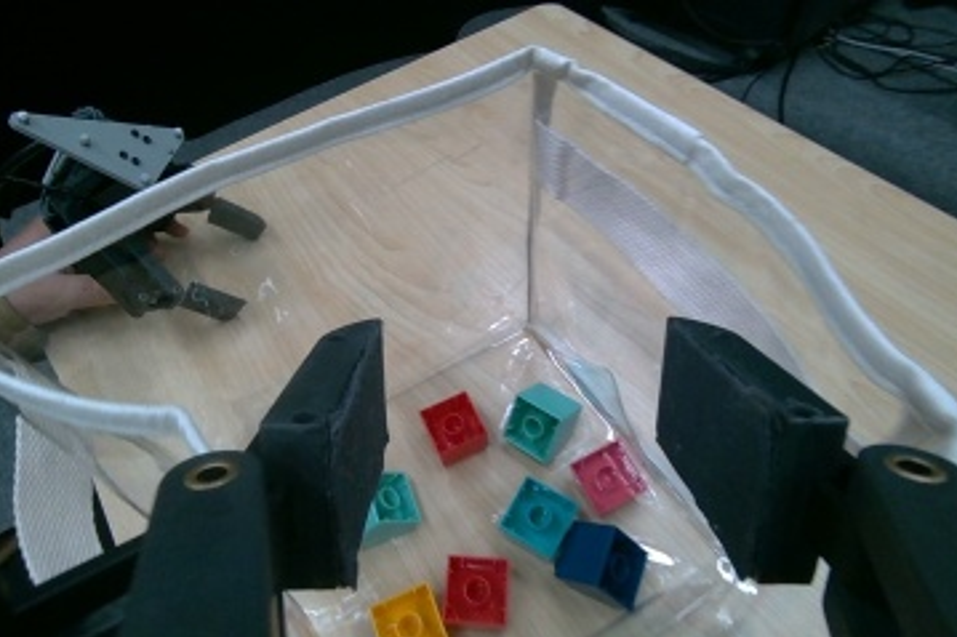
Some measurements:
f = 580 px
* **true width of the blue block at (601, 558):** 0.042 meters.
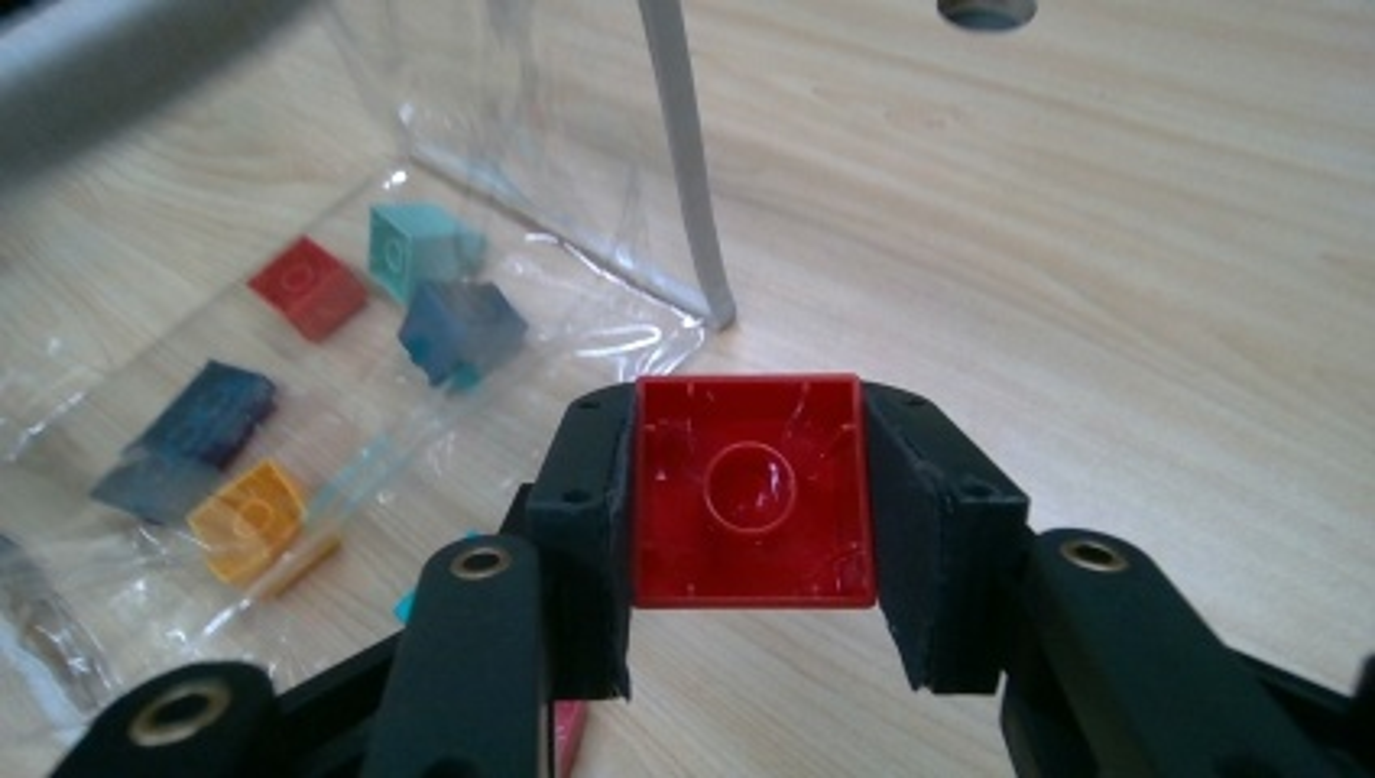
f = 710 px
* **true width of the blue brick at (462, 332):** 0.042 meters.
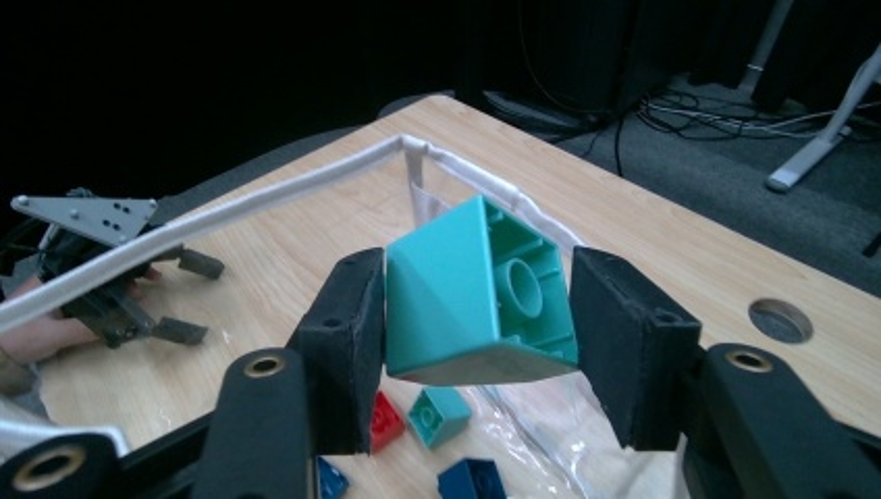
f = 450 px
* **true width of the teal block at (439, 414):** 0.043 meters.
